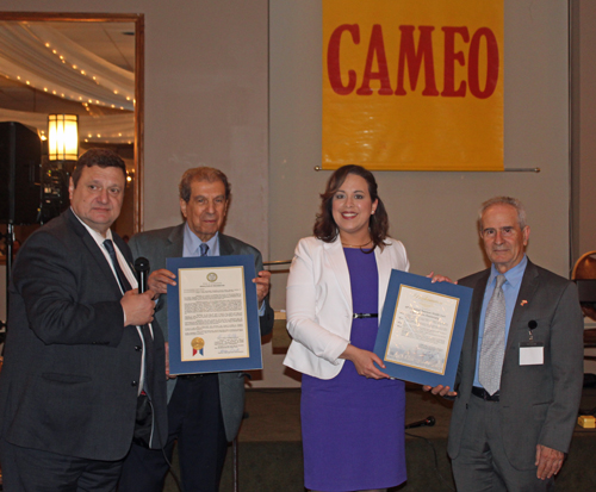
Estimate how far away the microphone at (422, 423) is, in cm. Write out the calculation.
Opposite edges: (405, 425), (435, 422)
Actual size across the view ≈ 21.4 cm
Apparent size = √((435 - 405)² + (425 - 422)²) = 30 px
Focal length ≈ 540 px
Distance = focal length · actual size / apparent size = 540 · 21.4 / 30 = 385.2 cm
